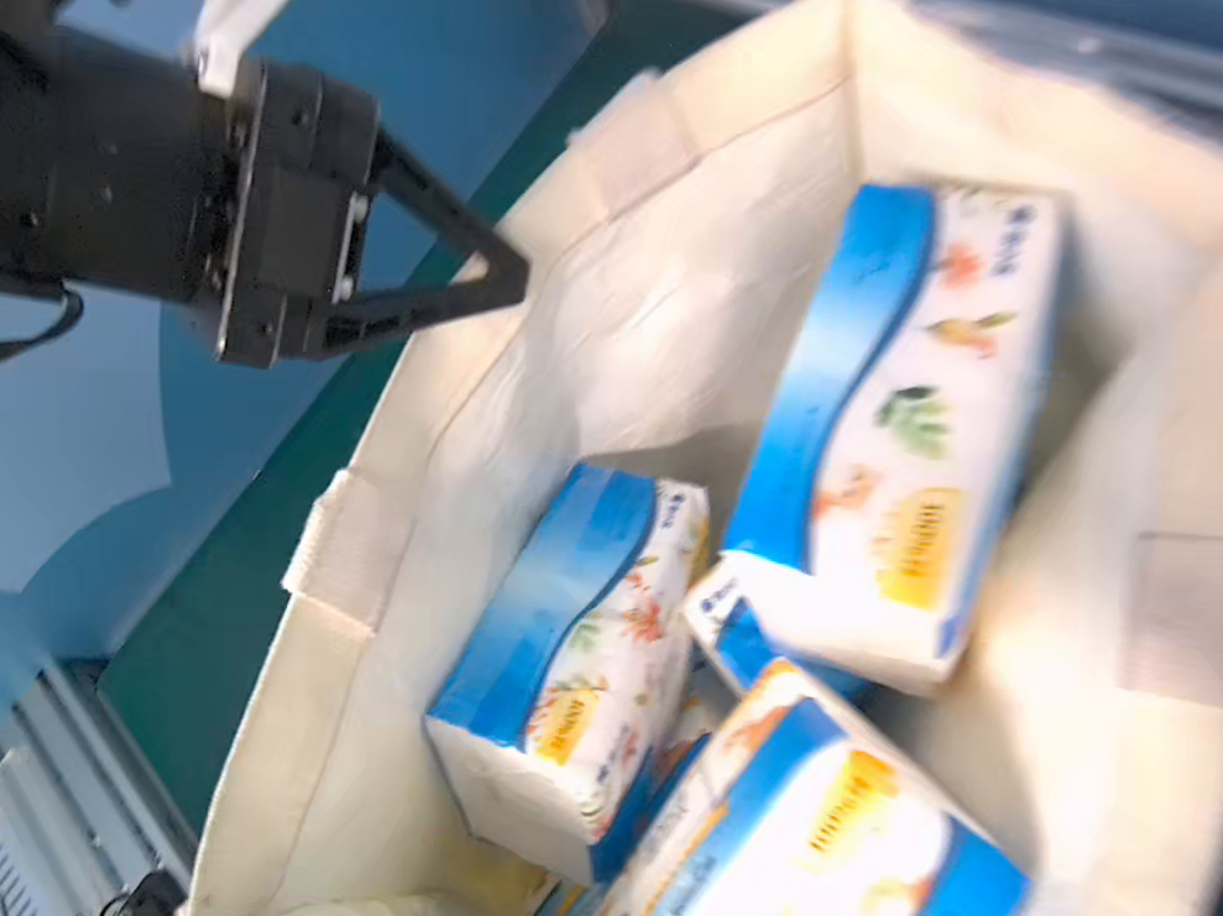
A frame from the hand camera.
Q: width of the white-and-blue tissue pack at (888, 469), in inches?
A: I'd estimate 3.0 in.
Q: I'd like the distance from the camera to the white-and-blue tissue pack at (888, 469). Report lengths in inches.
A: I'd say 10.1 in.
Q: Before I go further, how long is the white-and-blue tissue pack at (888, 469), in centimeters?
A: I'd say 15.9 cm.
